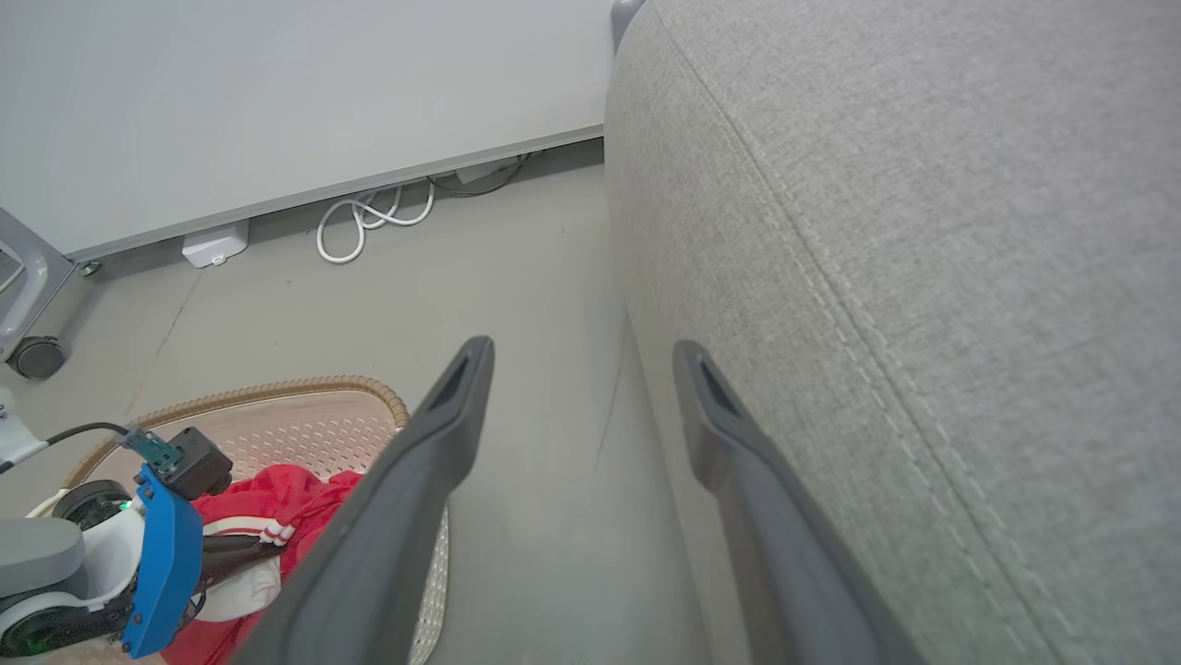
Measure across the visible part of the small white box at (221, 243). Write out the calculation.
True size ≈ 10.2 cm
Endpoints: (183, 255), (248, 236)
Apparent size = √((248 - 183)² + (255 - 236)²) = 68 px
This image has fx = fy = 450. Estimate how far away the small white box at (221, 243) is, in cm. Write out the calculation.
Depth = focal length × true size / apparent size = 450 × 10.2 / 68 = 67.5 cm
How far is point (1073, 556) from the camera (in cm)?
7.9
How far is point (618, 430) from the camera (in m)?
0.468
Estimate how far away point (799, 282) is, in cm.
13.9
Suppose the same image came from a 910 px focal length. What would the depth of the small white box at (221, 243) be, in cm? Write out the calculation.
Depth = focal length × true size / apparent size = 910 × 10.2 / 68 = 136.5 cm
